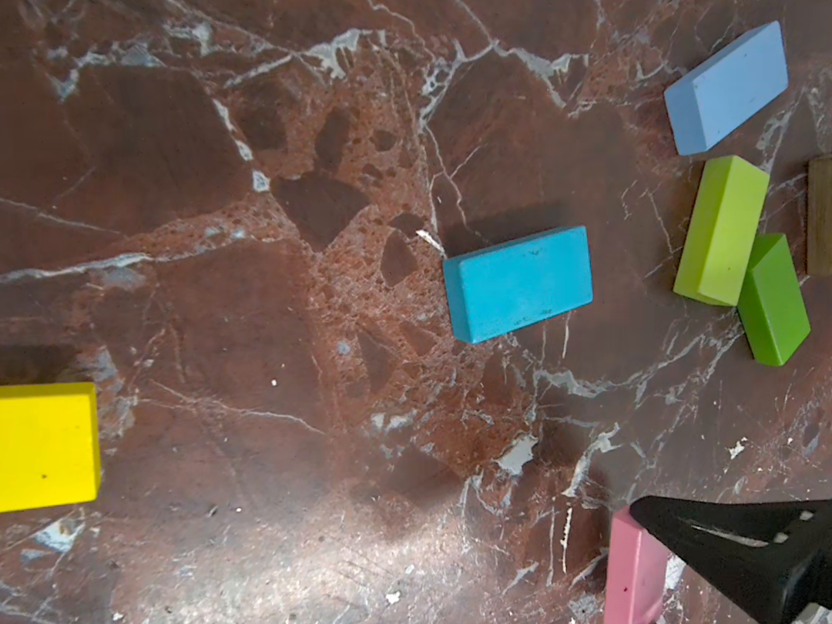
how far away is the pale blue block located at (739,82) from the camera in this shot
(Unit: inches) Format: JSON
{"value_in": 9.0}
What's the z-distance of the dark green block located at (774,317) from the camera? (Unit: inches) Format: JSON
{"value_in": 10.6}
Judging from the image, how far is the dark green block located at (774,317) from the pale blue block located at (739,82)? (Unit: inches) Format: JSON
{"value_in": 4.4}
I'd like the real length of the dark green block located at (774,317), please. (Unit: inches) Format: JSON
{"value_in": 2.5}
